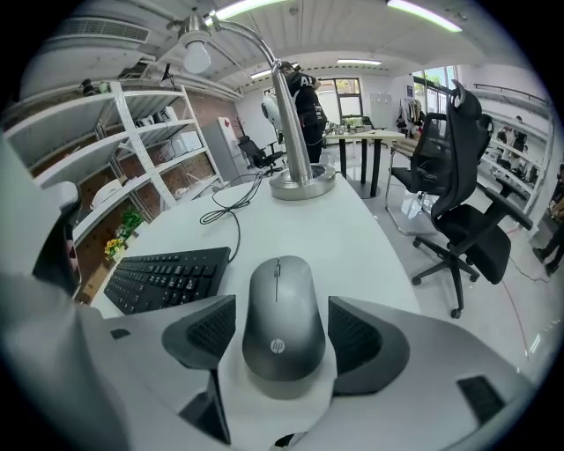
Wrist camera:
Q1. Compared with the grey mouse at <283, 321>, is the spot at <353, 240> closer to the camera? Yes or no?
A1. no

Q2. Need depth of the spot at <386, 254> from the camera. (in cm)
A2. approx. 13.1 cm

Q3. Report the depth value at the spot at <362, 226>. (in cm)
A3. approx. 17.1 cm

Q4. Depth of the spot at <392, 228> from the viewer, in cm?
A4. approx. 105.9 cm

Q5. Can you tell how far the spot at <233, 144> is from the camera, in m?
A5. approx. 2.336 m

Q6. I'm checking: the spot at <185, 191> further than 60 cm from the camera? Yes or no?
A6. yes

